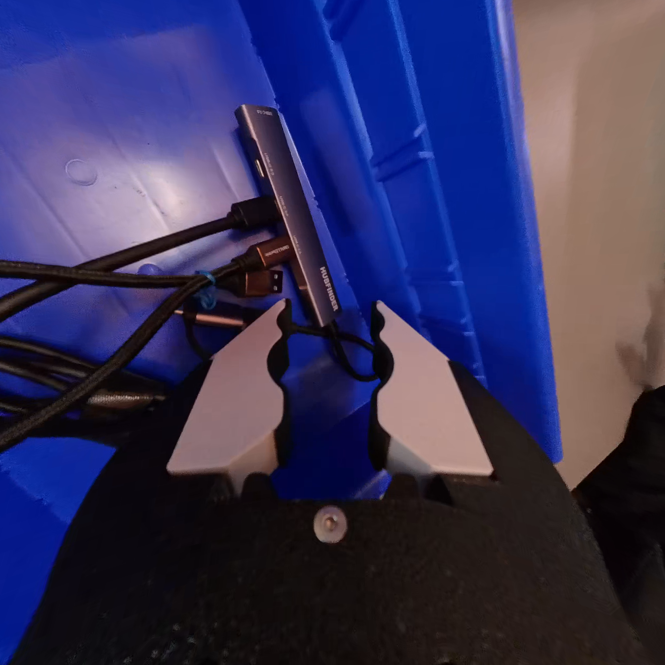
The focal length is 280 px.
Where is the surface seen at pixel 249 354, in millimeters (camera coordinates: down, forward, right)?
(8, 97, -29)

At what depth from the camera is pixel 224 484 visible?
62mm

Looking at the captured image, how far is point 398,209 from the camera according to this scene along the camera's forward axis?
0.11 metres

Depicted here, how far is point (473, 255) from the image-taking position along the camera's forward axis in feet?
0.32

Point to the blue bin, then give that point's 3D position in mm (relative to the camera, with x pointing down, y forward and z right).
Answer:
[414, 180], at (-55, 100, 29)

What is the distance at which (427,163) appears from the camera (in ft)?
0.30

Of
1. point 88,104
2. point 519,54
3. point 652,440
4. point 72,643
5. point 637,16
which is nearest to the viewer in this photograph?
point 72,643

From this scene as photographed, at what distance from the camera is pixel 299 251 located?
13.8 cm

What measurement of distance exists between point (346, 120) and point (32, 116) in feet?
0.39

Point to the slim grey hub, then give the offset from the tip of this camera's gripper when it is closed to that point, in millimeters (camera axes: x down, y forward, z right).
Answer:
[287, 212], offset (-43, -19, -21)

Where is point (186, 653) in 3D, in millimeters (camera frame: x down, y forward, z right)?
(43, 37, -19)

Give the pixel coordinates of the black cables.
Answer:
[108, 273]

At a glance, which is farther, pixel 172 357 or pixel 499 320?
pixel 172 357

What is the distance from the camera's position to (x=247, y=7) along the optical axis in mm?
120

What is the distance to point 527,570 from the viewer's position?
4.5cm

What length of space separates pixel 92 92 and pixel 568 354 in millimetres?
418

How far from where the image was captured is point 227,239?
0.14 meters

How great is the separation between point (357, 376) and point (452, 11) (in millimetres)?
155

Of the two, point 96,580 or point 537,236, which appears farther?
point 537,236

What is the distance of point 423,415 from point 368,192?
94mm
